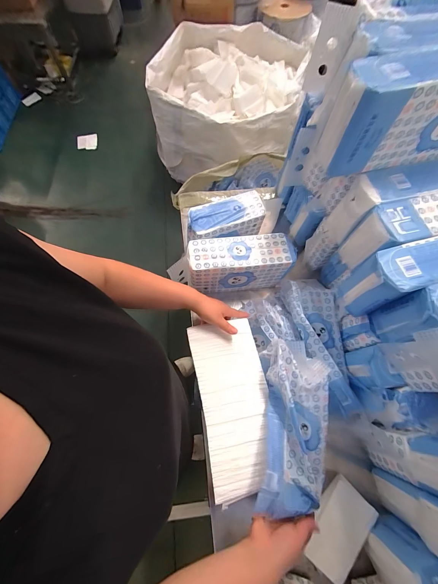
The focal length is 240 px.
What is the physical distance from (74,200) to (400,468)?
2.231m

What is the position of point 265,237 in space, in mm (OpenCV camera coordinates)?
(118, -138, 607)

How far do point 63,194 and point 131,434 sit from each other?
2050 millimetres

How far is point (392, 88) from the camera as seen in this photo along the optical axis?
345 mm

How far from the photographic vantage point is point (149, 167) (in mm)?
1707

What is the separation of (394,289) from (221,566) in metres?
0.516

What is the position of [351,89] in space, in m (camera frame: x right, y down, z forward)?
(0.200, -0.305, 0.359)

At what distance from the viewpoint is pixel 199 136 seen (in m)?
1.268

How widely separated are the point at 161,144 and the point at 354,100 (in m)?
1.344

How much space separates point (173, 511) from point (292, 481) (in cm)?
89.6

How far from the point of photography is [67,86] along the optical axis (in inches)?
63.88

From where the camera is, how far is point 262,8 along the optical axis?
1588 millimetres

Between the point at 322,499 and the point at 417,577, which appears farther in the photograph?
the point at 322,499

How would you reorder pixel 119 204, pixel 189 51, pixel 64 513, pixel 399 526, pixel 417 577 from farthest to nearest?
pixel 119 204 > pixel 189 51 > pixel 399 526 > pixel 417 577 > pixel 64 513

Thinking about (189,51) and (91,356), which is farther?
(189,51)

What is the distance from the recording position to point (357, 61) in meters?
0.365

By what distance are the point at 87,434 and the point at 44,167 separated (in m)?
2.112

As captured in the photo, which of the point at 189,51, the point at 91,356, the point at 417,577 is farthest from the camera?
the point at 189,51

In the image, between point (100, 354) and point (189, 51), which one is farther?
point (189, 51)

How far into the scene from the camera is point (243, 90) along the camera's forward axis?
4.326 feet

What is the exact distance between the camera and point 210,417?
51.7cm

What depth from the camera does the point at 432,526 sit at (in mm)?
384

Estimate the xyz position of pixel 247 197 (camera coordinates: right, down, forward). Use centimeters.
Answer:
(7.7, -25.6, 64.5)
